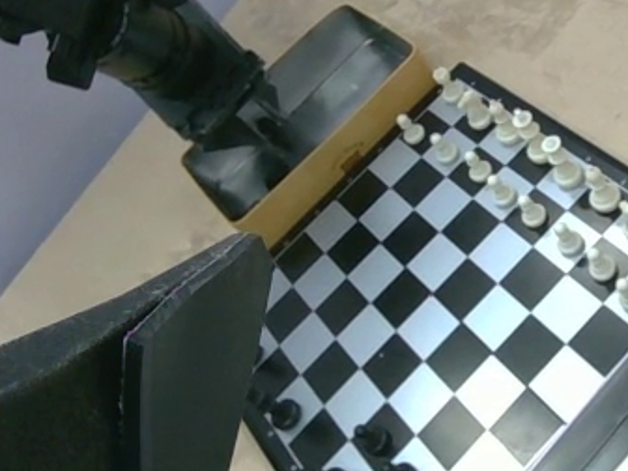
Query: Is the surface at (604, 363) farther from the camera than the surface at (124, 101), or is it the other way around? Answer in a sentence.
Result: Of the two, the surface at (604, 363) and the surface at (124, 101), the farther is the surface at (124, 101).
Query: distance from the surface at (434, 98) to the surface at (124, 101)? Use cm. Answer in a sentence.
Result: The surface at (124, 101) lies at a distance from the surface at (434, 98) of about 37.5 cm.
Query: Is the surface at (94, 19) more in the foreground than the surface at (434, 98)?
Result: yes
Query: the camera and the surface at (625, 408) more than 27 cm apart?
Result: yes
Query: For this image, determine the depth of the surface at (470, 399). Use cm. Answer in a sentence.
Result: From the lens, the surface at (470, 399) is about 46.6 cm away.
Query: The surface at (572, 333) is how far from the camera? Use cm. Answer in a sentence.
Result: The distance between the lens and the surface at (572, 333) is 44.7 cm.
